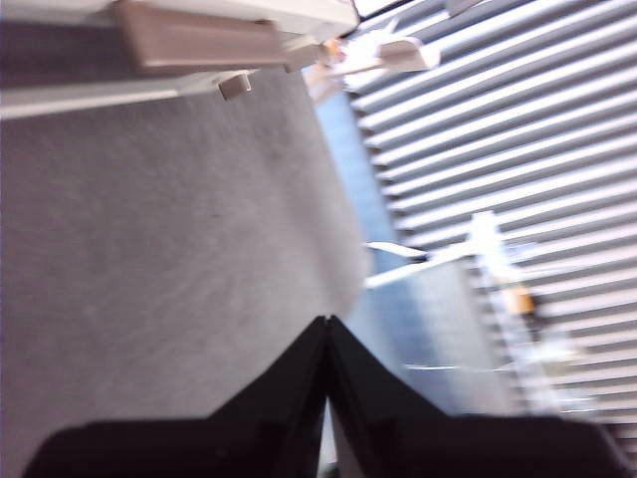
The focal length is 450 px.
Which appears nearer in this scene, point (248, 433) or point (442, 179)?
point (248, 433)

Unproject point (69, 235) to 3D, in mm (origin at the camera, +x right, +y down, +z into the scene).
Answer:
(-195, -3, 345)

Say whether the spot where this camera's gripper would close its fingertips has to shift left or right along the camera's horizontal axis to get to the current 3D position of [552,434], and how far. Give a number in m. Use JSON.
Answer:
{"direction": "right", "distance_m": 0.026}

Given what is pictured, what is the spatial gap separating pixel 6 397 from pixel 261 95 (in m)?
0.477

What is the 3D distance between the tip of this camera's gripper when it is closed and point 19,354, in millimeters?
272

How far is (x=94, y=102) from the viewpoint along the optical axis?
0.355 meters

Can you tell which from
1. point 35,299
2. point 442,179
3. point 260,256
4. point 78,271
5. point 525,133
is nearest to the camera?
point 35,299

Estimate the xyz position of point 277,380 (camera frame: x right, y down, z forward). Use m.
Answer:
(-0.010, 0.029, 0.092)

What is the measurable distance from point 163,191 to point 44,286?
0.484ft

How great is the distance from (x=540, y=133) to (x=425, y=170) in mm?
739

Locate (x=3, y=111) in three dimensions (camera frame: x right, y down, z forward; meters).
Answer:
(-0.203, -0.081, 0.285)

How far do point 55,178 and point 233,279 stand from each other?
207 millimetres

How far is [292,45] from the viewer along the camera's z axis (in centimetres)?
38.1

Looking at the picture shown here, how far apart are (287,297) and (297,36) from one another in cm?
32.6

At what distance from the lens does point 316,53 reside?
0.406m

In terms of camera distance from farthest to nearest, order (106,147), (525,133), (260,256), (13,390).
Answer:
(525,133) > (260,256) > (106,147) > (13,390)

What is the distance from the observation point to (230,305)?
48.5 centimetres

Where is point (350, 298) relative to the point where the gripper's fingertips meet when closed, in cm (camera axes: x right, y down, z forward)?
(4.0, 6.7, 62.3)

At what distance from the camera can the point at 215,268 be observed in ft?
1.568

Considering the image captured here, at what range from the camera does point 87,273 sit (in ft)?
1.156

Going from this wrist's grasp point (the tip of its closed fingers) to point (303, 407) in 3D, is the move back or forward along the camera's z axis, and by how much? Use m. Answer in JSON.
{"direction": "back", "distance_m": 0.037}

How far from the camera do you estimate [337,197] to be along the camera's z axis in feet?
2.593

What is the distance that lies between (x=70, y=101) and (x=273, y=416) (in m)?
0.329

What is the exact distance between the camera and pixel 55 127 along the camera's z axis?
353 mm

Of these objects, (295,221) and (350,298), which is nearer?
(295,221)

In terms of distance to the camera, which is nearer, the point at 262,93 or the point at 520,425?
the point at 520,425

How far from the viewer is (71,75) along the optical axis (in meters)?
0.275
